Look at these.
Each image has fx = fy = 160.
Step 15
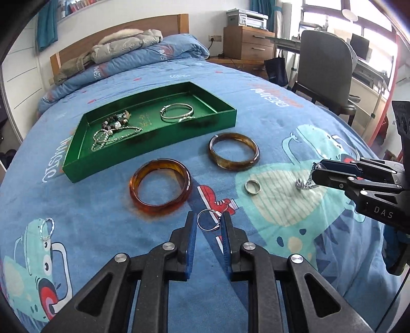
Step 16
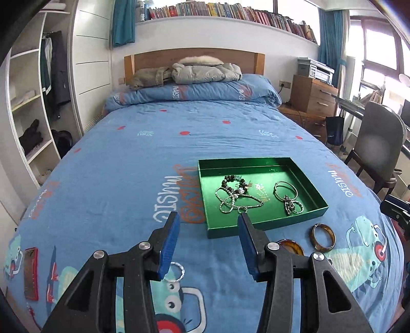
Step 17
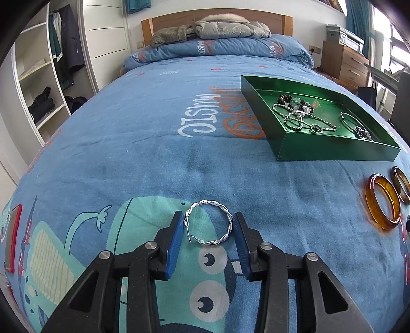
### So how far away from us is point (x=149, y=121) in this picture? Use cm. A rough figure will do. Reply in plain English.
Approximately 23 centimeters.

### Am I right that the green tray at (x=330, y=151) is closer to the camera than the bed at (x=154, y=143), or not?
yes

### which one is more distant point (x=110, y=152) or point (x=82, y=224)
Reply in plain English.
It's point (x=110, y=152).

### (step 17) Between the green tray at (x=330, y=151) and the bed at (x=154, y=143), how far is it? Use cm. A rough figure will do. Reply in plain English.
21 centimeters or so.

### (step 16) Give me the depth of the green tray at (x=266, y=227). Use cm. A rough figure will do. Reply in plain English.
Roughly 29 centimeters from the viewpoint.

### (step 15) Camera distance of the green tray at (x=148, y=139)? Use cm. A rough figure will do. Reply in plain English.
21 centimeters or so.

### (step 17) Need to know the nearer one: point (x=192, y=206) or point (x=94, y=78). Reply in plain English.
Point (x=192, y=206), it seems.

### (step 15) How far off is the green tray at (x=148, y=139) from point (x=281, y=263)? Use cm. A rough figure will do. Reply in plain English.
Around 21 centimeters.

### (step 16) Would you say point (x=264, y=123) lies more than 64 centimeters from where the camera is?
yes

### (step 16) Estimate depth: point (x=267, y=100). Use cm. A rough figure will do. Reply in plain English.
125 centimeters.

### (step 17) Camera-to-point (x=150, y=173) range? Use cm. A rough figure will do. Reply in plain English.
Roughly 15 centimeters from the viewpoint.

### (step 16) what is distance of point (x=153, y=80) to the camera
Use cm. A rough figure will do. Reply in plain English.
Looks like 106 centimeters.

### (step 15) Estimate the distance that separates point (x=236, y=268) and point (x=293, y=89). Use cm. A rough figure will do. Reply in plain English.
Straight line: 126 centimeters.

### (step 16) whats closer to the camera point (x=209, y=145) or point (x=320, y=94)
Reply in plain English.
Point (x=209, y=145) is the nearer one.

